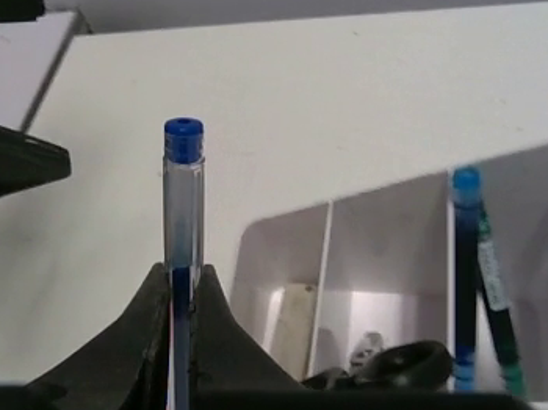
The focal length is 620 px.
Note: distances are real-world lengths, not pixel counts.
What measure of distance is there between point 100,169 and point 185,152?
341 millimetres

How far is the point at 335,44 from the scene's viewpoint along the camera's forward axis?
18.54 inches

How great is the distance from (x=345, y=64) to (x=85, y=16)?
0.27m

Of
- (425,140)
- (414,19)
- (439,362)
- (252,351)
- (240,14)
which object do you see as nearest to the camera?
(252,351)

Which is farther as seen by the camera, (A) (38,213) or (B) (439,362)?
(A) (38,213)

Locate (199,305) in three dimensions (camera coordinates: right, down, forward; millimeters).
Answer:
(-14, 19, 115)

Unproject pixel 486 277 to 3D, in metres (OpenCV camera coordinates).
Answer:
(0.083, 0.029, 0.250)

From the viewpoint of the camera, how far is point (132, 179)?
43.5 centimetres

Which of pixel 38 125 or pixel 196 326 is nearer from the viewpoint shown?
pixel 196 326

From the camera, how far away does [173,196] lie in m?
0.13

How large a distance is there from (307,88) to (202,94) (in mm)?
81

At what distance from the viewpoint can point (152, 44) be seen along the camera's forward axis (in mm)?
519

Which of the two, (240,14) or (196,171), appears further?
(240,14)

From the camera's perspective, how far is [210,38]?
50.6 cm

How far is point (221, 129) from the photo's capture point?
1.461 ft

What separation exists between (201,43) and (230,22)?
0.197 feet

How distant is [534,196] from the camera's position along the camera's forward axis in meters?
0.25

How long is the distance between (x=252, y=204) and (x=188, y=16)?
0.24 m

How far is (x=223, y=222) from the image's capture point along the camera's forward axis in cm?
39.7

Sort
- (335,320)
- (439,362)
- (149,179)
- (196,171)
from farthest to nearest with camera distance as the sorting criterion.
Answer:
(149,179) → (335,320) → (439,362) → (196,171)

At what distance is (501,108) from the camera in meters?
0.41

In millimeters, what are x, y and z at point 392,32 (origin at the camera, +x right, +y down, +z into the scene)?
(86, -128, 466)

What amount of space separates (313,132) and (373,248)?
13.9 centimetres
